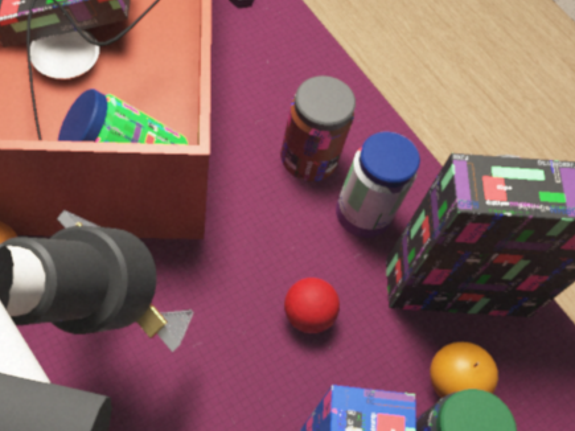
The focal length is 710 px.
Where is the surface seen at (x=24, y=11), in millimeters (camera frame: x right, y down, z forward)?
(-309, -240, 825)

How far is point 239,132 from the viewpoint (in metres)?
0.859

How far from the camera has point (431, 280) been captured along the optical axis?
0.710 meters

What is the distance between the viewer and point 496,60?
6.032ft

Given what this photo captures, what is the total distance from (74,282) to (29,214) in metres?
0.281

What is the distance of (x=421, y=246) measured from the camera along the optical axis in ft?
2.225

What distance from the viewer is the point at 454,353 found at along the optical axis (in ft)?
2.309

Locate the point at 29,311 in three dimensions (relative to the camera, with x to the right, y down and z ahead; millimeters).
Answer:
(-168, 62, 450)

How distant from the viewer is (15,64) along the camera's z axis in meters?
0.862

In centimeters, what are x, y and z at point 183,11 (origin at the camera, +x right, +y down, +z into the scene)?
(-13.7, -26.6, 93.5)

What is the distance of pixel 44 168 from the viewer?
0.644 metres

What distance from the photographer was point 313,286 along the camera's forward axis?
0.716 meters

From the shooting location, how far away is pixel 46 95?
2.774 feet
